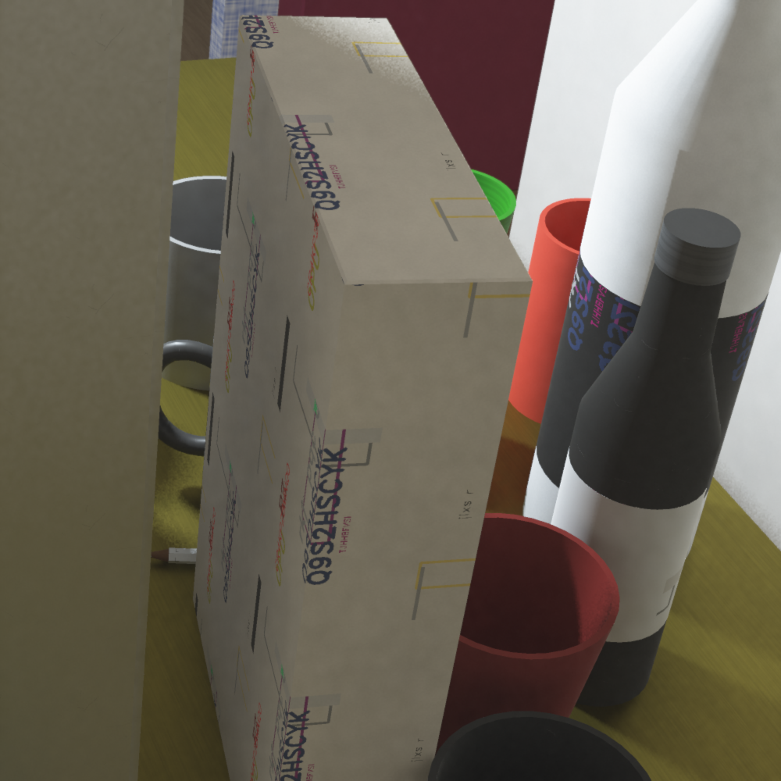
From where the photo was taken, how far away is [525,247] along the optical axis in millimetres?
1475

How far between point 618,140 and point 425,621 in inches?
10.27

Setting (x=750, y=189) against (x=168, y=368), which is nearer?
(x=750, y=189)

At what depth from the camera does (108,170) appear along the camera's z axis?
44.8cm

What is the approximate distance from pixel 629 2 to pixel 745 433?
1.110ft

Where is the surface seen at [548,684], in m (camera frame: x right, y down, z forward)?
(0.061, 0.113, 0.647)

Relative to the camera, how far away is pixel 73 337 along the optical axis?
47.7 cm

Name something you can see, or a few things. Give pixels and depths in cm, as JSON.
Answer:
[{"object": "bottle", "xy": [650, 446], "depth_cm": 67.3}]

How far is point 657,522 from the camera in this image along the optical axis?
0.69 meters

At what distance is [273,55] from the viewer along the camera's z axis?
58.6 centimetres

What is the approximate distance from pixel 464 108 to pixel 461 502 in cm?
251.9

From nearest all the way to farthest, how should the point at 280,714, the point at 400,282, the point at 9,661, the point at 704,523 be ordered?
the point at 400,282 → the point at 9,661 → the point at 280,714 → the point at 704,523

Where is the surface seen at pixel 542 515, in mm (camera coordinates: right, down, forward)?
(75, 62, 833)

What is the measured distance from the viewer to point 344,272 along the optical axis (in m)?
0.47

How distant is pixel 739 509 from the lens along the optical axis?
0.89m

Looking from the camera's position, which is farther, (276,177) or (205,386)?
(205,386)

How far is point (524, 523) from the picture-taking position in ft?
2.30

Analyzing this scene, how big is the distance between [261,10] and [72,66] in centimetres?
218.3
